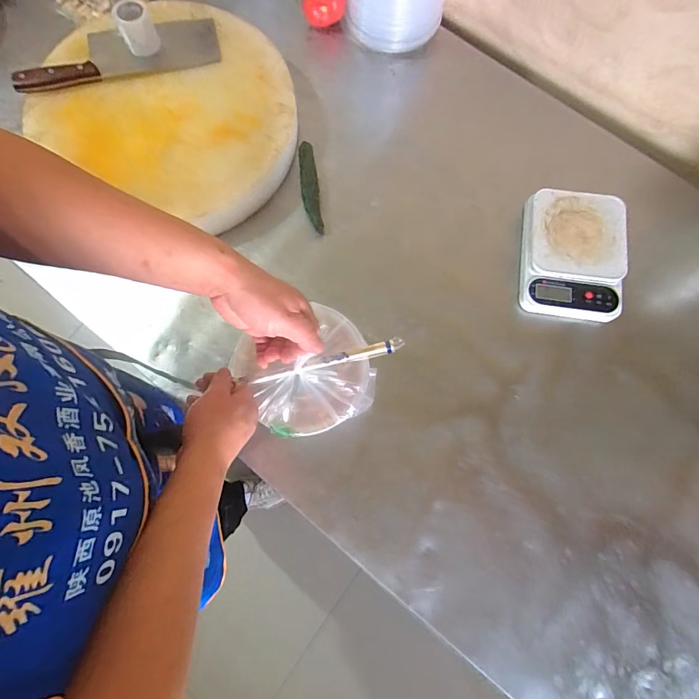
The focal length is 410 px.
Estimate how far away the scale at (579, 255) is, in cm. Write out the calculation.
Edges: (572, 191), (572, 320)
Physical size ≈ 20.0 cm
Apparent size = 320 - 191 = 129 px
Depth = focal length · physical size / apparent size = 410 · 20.0 / 129 = 63.6 cm
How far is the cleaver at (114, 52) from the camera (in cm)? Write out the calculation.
Edges: (14, 72), (219, 40)
Physical size ≈ 33.0 cm
Apparent size = √((219 - 14)² + (72 - 40)²) = 207 px
Depth = focal length · physical size / apparent size = 410 · 33.0 / 207 = 65.4 cm
